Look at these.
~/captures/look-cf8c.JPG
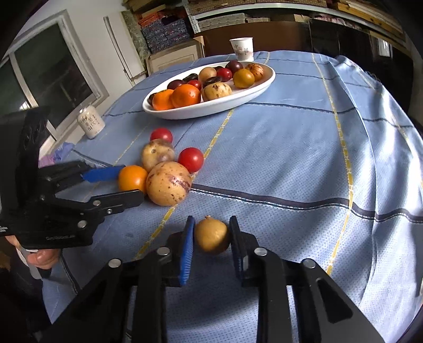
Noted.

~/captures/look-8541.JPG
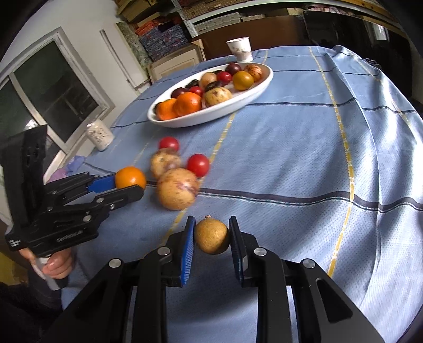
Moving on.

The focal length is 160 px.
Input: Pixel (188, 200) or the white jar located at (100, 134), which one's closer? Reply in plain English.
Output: It looks like pixel (188, 200) is nearer.
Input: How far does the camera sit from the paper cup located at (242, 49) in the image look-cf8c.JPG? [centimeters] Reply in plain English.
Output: Somewhere near 37.4 cm.
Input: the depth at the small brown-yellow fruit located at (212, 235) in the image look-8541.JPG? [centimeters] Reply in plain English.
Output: About 10.2 cm from the camera.
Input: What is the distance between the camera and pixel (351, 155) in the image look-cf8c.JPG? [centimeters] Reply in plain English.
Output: Looks like 12.3 cm.
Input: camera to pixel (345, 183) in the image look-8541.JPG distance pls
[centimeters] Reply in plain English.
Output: The depth is 10.5 cm.
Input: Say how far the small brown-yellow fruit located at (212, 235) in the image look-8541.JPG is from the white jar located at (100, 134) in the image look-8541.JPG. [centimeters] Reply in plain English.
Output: It comes to 44.6 cm.
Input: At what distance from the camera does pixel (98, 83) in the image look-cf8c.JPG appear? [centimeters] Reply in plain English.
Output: Its depth is about 100.2 cm.
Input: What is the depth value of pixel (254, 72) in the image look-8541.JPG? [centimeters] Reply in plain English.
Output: About 25.2 cm.
